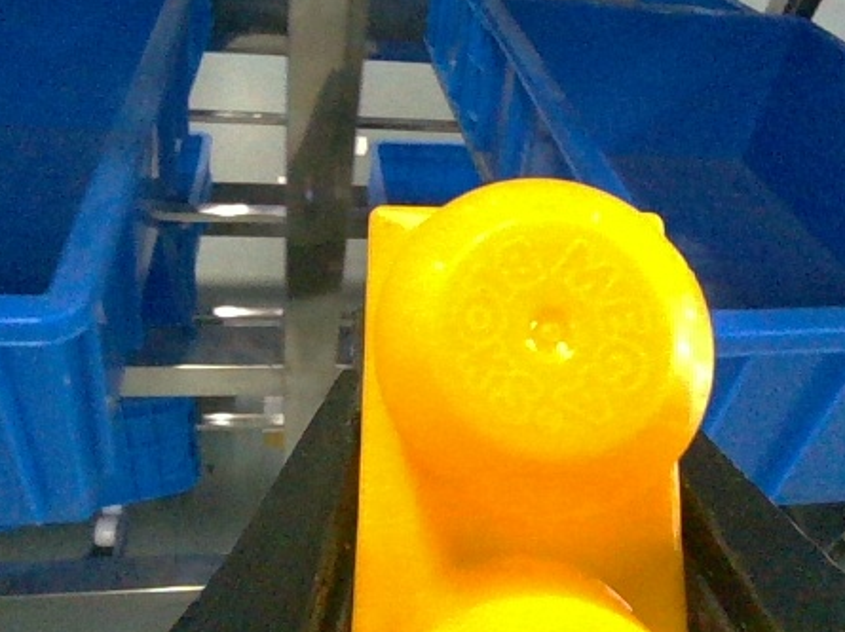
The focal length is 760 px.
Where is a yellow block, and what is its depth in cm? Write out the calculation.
Position in the image: (538, 378)
Opposite edges: (363, 420), (693, 434)
Apparent size = √((693 − 363)² + (434 − 420)²) = 330 px
Actual size ≈ 3.0 cm
Distance = focal length × actual size ÷ apparent size = 760 × 3.0 ÷ 330 = 6.9 cm
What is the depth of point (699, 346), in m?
0.067
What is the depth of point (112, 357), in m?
0.446
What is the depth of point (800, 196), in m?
0.782
